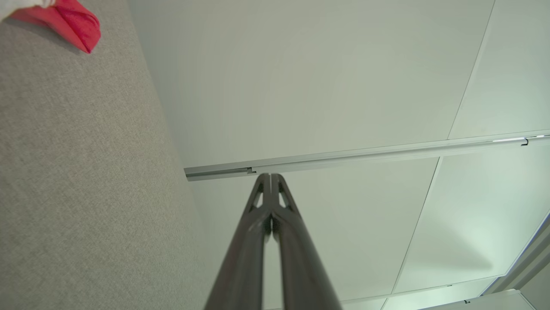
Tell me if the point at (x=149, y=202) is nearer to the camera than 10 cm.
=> No
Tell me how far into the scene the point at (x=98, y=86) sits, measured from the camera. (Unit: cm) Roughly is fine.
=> Around 21 cm
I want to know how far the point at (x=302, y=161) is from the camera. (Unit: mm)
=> Around 785 mm
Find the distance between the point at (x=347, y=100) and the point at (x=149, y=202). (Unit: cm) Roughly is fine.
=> Around 64 cm
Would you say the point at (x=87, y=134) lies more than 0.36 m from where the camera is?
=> No
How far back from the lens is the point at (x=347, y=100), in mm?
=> Around 690 mm
